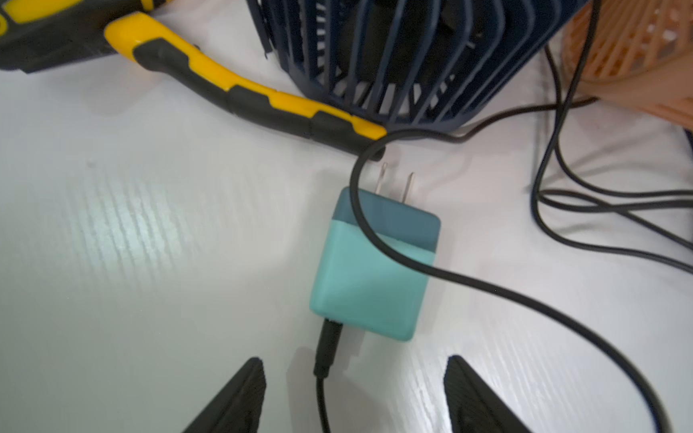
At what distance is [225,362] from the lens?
10.9cm

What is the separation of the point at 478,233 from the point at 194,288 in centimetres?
12.8

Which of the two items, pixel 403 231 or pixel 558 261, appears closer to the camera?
pixel 403 231

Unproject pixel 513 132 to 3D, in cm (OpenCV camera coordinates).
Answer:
(8.6, -4.1, 13.7)

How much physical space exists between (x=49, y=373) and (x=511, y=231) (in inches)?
7.81

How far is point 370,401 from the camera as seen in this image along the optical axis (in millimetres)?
111

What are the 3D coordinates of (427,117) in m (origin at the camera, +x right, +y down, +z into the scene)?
(0.036, -0.042, 0.120)

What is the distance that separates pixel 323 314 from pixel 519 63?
0.353 ft

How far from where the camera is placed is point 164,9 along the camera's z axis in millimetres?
131

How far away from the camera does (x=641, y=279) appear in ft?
0.422

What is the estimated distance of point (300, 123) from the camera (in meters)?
0.114

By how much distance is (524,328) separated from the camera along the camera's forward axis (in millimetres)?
120

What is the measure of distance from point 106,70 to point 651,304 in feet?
0.909

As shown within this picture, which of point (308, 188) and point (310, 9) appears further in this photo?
point (308, 188)

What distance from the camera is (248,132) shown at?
12.6 cm

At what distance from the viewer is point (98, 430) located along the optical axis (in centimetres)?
10.2

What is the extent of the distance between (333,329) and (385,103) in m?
0.090

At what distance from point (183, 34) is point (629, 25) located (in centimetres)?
19.3

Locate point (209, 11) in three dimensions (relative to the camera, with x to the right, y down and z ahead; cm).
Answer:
(-6.6, -9.3, 13.3)

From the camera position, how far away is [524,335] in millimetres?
120

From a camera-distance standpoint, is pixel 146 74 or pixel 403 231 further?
pixel 146 74
